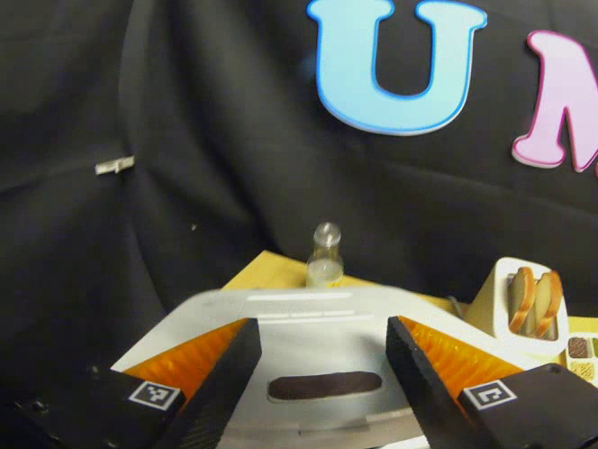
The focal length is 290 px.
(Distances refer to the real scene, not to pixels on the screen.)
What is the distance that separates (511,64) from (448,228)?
1.239ft

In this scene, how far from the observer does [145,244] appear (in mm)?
804

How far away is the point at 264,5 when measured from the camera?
416 mm

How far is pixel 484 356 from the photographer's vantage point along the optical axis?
0.093 metres

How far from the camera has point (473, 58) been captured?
340mm

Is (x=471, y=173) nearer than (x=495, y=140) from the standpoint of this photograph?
No

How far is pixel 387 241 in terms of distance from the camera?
0.582 meters

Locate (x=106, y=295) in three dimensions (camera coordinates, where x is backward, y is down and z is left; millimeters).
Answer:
(-724, 260, 593)

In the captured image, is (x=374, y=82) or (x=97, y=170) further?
(x=97, y=170)

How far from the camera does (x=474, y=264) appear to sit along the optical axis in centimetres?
52.8

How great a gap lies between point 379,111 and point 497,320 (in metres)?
0.423

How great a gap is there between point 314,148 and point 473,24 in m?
0.408

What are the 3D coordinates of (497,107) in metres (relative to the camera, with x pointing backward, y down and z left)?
(-0.367, -0.219, -0.337)

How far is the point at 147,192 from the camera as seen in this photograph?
0.732m

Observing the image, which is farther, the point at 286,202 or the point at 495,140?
the point at 286,202

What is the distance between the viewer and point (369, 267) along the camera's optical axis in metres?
0.631

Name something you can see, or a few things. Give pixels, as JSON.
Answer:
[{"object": "rice cooker", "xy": [317, 375]}]

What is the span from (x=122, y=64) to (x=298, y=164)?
0.569m
